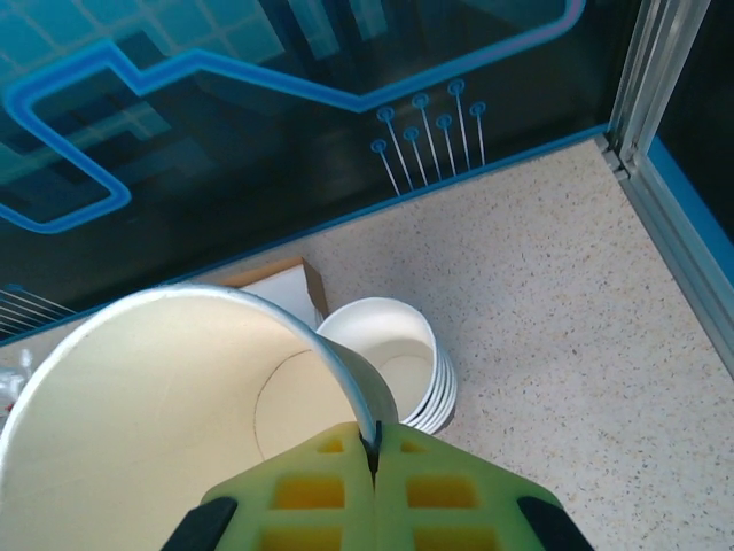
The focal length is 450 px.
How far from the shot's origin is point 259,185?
1.660 ft

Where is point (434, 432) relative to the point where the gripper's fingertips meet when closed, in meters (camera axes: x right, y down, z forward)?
(0.049, 0.083, 0.254)

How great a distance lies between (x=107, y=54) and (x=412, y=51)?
0.814 feet

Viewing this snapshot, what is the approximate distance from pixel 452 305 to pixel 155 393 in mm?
388

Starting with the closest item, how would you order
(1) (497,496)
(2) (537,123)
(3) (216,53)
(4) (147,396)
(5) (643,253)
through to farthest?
(1) (497,496) < (4) (147,396) < (3) (216,53) < (5) (643,253) < (2) (537,123)

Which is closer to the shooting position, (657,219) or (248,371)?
(248,371)

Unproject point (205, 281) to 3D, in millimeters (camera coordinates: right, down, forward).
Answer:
(-218, 2, 600)

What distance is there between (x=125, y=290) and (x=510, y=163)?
1.807ft

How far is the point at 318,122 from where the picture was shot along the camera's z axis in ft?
1.46

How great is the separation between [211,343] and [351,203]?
0.46 meters

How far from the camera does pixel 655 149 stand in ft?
1.64

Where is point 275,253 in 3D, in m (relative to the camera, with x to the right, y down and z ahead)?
(-0.120, -0.035, 0.581)

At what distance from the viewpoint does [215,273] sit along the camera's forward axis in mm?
596

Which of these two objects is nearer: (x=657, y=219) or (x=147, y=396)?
(x=147, y=396)

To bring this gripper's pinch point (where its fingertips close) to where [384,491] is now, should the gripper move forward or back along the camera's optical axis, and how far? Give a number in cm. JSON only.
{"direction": "back", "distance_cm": 2.9}

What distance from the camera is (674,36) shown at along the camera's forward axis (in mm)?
394

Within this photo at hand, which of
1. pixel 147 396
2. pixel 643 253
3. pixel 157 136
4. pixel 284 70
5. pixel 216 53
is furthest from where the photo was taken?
pixel 643 253

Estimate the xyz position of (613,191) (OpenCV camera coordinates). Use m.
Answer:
(0.264, -0.096, 0.482)

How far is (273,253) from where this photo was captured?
58.3 cm

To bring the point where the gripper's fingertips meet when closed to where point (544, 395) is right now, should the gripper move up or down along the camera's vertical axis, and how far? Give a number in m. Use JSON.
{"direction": "down", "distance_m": 0.074}

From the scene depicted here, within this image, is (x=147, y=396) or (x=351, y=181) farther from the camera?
(x=351, y=181)

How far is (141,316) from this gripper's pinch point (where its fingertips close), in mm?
60

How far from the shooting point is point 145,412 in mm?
125

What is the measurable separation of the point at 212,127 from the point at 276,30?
117mm

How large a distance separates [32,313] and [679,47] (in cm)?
83.6

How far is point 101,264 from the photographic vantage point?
0.57 m

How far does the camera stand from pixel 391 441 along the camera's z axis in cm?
8.0
